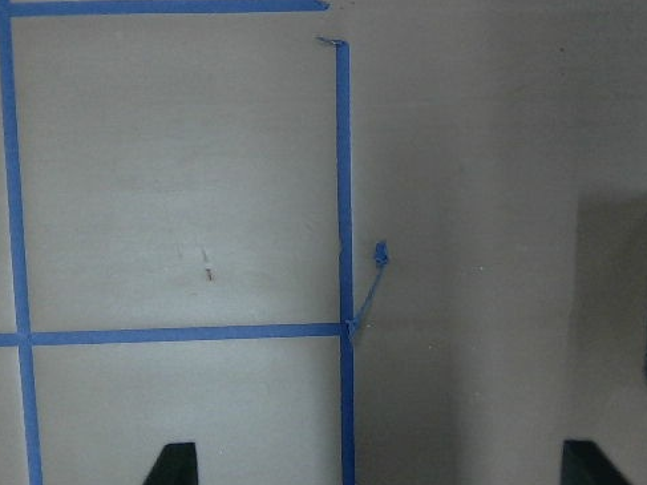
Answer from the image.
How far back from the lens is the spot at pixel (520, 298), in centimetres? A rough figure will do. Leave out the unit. 47
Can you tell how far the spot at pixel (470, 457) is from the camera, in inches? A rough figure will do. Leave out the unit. 19
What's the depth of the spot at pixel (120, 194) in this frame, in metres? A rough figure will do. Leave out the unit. 0.46
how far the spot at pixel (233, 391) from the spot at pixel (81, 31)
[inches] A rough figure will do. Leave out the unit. 11
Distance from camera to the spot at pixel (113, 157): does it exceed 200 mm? Yes
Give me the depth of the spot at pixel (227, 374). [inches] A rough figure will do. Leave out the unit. 19
